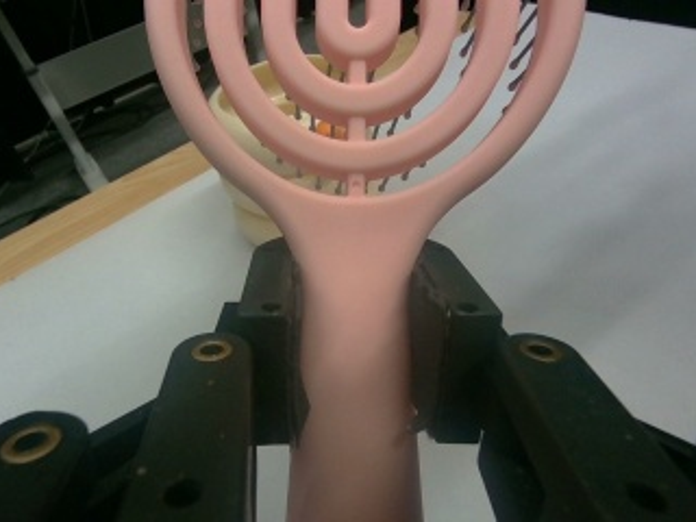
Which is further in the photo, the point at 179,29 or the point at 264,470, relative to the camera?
the point at 264,470

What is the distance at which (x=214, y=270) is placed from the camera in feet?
1.012

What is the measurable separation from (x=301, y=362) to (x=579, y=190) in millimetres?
295

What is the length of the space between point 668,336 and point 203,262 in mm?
269

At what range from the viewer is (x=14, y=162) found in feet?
4.458

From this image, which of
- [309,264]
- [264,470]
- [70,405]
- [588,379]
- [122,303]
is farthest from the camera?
[122,303]

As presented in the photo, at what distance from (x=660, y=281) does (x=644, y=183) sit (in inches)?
3.41

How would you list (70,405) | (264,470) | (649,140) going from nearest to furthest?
(264,470) → (70,405) → (649,140)

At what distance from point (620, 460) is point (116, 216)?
1.364ft

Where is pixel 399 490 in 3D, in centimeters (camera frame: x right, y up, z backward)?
(1.0, -4.4, -9.1)

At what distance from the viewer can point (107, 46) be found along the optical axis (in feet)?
4.699

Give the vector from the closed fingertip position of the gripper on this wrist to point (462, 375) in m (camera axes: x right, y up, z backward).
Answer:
(0.018, -0.012, 0.036)

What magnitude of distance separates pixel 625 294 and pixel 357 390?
9.01 inches

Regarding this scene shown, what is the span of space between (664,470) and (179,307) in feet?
0.902

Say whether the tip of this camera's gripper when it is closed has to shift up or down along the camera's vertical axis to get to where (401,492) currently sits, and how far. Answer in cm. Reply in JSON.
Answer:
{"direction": "down", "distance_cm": 3.8}

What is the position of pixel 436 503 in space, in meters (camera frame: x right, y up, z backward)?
(0.036, -0.102, -0.201)

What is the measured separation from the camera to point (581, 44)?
472 mm

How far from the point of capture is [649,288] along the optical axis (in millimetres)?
268

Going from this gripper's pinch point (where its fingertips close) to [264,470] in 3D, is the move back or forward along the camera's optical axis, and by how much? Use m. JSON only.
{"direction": "forward", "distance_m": 0.102}

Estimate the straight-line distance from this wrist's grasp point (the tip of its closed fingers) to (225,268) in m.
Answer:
0.213

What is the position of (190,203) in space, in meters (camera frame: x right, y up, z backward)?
(-0.126, 0.046, -0.365)

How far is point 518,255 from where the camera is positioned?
0.962ft

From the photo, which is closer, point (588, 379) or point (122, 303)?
point (588, 379)

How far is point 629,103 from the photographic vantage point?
39.3cm

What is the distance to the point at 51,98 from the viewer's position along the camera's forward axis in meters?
1.357

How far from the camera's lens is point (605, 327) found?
253 millimetres
